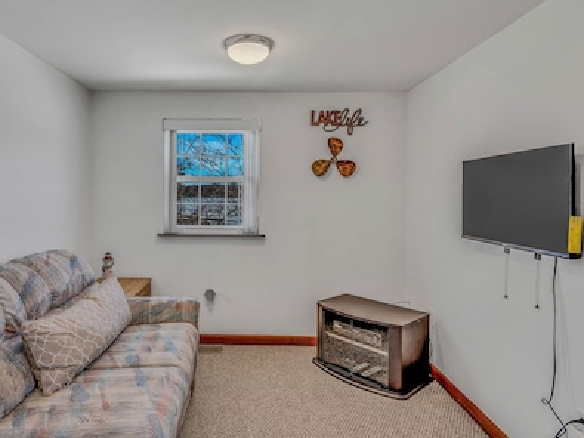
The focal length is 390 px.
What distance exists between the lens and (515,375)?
2.15 metres

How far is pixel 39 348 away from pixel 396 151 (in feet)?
9.84

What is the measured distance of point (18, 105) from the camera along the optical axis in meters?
2.29

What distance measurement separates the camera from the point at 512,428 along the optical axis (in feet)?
7.09

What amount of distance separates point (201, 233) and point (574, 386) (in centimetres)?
272

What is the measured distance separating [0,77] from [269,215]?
2173mm

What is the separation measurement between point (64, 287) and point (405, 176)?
2795 millimetres

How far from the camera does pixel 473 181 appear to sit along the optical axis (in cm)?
241

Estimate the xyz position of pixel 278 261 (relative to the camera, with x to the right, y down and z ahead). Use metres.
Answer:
(-0.14, 0.38, 3.54)

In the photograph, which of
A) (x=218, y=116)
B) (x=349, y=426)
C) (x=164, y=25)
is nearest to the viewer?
(x=164, y=25)

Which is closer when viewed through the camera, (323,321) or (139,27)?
(139,27)

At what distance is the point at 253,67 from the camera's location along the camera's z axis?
106 inches

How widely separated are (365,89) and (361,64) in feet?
2.33

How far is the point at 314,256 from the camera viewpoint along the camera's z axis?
3.55 m

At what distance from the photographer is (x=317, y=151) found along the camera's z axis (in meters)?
3.50

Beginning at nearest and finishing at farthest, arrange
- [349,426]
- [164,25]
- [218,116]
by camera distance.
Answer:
[164,25]
[349,426]
[218,116]

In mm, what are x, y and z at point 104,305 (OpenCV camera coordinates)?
(-1101, 502, 2210)

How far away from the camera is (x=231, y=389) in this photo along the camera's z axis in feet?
8.87

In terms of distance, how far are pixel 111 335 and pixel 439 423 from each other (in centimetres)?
200

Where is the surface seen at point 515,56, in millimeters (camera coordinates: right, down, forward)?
(1155, -850, 2124)

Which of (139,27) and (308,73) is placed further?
(308,73)

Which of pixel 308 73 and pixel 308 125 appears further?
pixel 308 125

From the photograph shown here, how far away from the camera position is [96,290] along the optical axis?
230 centimetres
